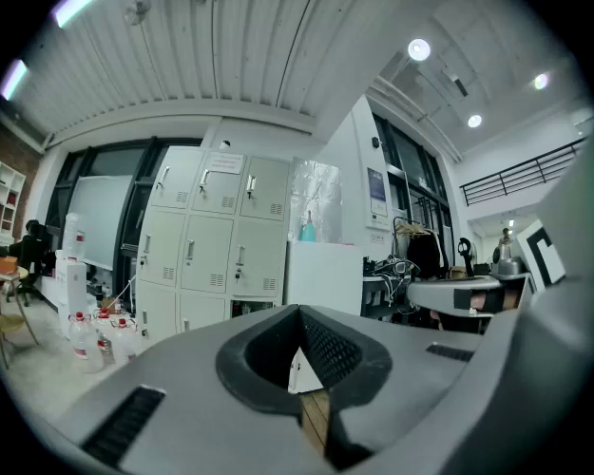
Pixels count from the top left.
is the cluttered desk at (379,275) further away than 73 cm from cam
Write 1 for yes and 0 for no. 1
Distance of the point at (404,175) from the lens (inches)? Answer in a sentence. The depth of the point at (404,175) is 100.1 in.
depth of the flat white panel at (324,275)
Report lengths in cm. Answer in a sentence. The depth of the flat white panel at (324,275) is 84.2 cm.
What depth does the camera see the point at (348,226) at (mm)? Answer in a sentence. The estimated depth of the point at (348,226) from the camera is 1532 mm.
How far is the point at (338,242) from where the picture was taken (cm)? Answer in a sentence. The point at (338,242) is at a depth of 104.3 cm.
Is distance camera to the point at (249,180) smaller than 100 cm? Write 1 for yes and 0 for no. 1
